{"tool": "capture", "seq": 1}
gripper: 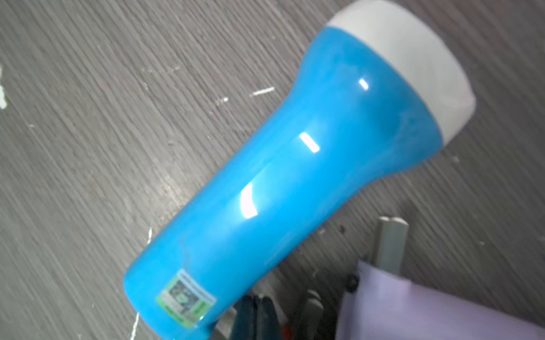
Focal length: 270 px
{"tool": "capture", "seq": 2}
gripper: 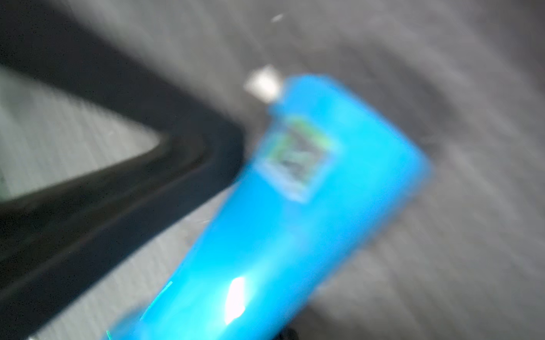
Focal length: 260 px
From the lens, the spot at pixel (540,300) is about 58 mm away.
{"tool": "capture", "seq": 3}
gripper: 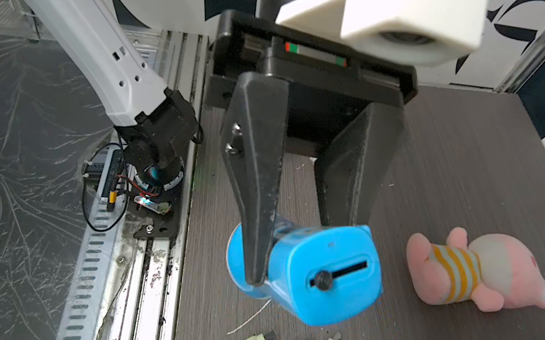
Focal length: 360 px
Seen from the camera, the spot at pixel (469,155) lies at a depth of 664 mm.
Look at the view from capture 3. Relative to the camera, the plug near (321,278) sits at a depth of 122 mm.
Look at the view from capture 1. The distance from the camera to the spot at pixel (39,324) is 127 mm.
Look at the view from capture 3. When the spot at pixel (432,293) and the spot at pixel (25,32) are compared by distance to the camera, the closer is the spot at pixel (432,293).
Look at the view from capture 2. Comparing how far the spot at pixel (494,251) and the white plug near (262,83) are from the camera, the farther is the white plug near (262,83).
